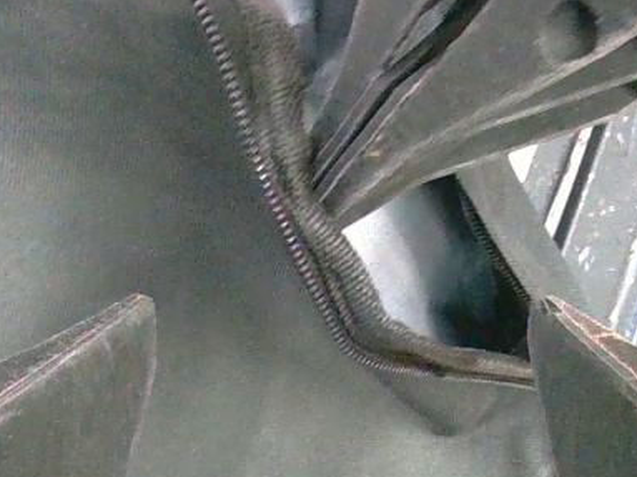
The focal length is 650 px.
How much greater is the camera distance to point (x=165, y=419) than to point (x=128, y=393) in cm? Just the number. 6.7
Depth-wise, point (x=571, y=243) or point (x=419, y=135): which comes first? point (x=419, y=135)
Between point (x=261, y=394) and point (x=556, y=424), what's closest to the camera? point (x=556, y=424)
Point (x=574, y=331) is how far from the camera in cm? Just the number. 11.7
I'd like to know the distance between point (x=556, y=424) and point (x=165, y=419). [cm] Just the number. 12.1
